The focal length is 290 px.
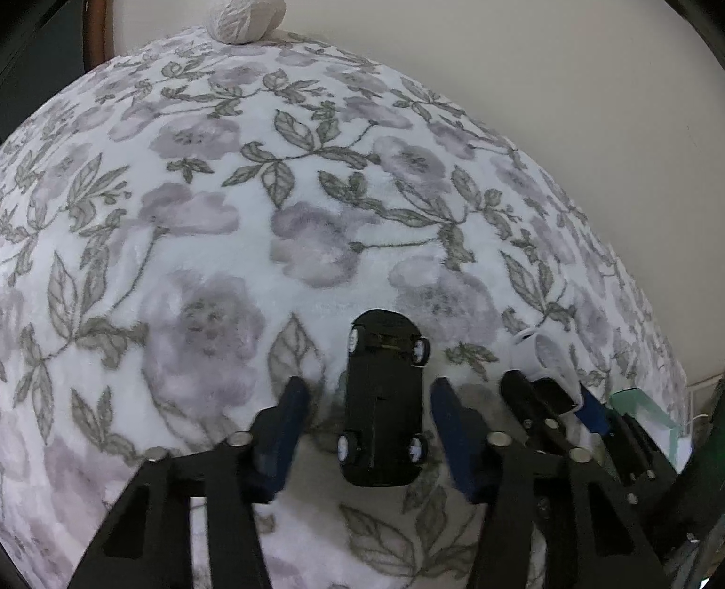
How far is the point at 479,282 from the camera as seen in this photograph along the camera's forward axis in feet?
0.593

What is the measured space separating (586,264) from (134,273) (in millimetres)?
391

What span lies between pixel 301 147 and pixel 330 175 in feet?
0.118

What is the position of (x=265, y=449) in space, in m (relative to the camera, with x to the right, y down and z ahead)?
(-0.028, 0.044, 0.071)

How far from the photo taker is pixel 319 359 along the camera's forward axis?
0.427 feet

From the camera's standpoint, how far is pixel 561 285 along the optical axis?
0.704 ft

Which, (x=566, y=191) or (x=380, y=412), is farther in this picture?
(x=566, y=191)

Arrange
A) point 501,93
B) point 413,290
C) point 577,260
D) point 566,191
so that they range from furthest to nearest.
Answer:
1. point 566,191
2. point 501,93
3. point 577,260
4. point 413,290

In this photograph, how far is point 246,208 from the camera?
15.1cm

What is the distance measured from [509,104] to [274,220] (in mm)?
349

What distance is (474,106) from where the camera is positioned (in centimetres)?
31.2

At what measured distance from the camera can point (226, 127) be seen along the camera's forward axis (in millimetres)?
175

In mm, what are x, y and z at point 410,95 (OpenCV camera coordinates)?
(55, -235, 279)

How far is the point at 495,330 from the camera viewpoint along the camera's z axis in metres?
0.169

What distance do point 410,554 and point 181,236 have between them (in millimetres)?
204

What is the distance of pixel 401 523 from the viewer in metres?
0.106

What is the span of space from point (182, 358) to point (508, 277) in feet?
0.688

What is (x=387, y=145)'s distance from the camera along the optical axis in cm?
21.5

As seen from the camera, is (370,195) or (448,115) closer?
(370,195)

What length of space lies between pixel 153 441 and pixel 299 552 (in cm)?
8.2

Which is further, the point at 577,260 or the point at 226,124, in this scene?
the point at 577,260

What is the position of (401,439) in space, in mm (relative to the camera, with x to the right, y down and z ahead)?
(15, 56, 102)

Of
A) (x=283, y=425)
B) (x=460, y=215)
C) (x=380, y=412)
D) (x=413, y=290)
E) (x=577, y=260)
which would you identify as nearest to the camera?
(x=283, y=425)
